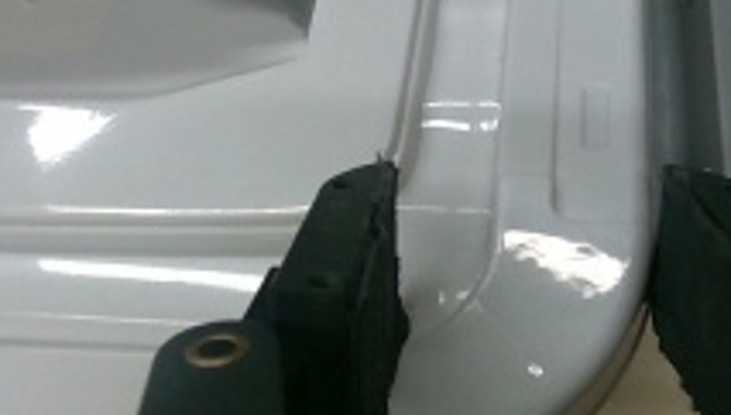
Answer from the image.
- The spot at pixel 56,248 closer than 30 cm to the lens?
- yes
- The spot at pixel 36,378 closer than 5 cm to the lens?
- no
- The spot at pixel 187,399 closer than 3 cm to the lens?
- no
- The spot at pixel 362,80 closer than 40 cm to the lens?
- yes
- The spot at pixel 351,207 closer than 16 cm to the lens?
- yes
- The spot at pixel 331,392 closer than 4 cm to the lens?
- no
